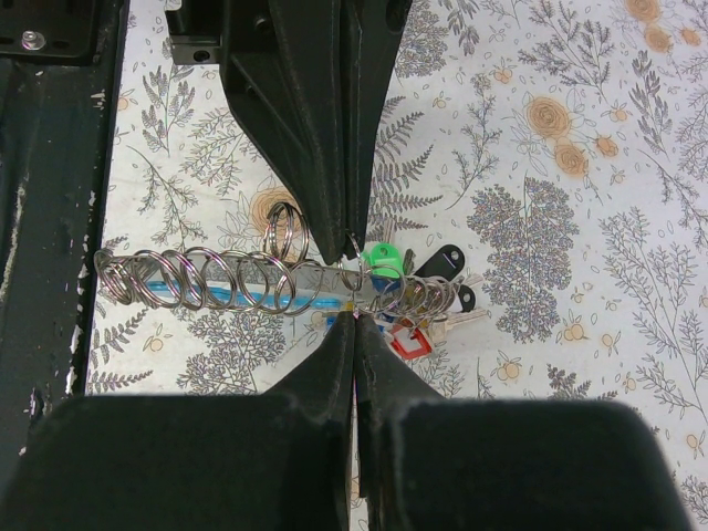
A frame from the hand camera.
What's the range from the camera to the spot at pixel (x=159, y=133) in mm?
Answer:
About 300 millimeters.
Along the optical axis, what's the offset from the spot at pixel (x=56, y=505) to the spot at pixel (x=687, y=231) in mm?
Answer:
318 millimeters behind.
If I'm looking through this camera, how far away is the spot at pixel (x=489, y=135) in mm?
Answer:
Roughly 343 millimeters.
Could you estimate how far the spot at pixel (x=354, y=481) is from the camera in mm?
Answer:
Maybe 86 millimeters.
Can you estimate how far the spot at pixel (x=427, y=211) is from the spot at pixel (x=159, y=133) in mm?
Answer:
Roughly 197 millimeters.
So how far away from us is the spot at pixel (x=427, y=211) in this picture in mm?
Answer:
Maybe 316 millimeters.
Estimate the camera's range to the spot at pixel (x=602, y=189). I need it in mm.
Answer:
It's roughly 346 millimeters from the lens.
Give the 3D distance separating the spot at pixel (x=56, y=505) and the spot at pixel (x=489, y=135). I need it in mm.
Answer:
Looks like 360 millimeters.
